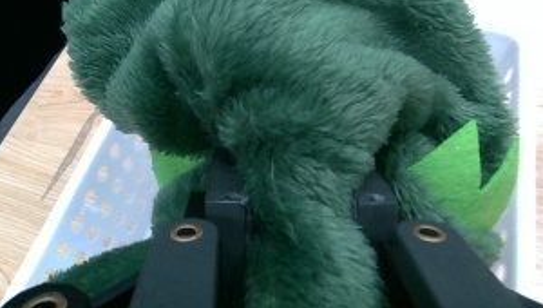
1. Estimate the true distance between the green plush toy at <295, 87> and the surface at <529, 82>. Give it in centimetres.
16.7
